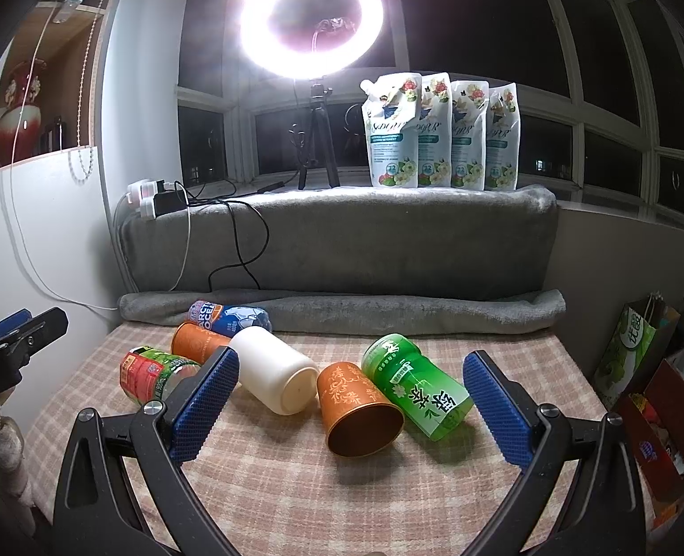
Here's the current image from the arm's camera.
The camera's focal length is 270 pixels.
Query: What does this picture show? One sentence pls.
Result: A gripper's two blue-padded jaws in front of several cups and bottles lying on a checked cloth, with a ring light and white pouches behind.
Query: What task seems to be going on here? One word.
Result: Grasping
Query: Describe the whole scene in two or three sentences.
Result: A gripper with blue ribbed pads reaches over a surface covered in a checked cloth, where cups and bottles lie on their sides. Behind them is a ledge draped in grey fabric, holding four white pouches and a lit ring light on a tripod. Dark windows run along the back, and there are cables on the left and bags and boxes on the right.
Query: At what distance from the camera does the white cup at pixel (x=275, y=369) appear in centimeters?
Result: The depth is 24.3 centimeters.
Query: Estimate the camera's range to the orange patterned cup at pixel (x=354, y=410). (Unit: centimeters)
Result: It's about 19.2 centimeters away.
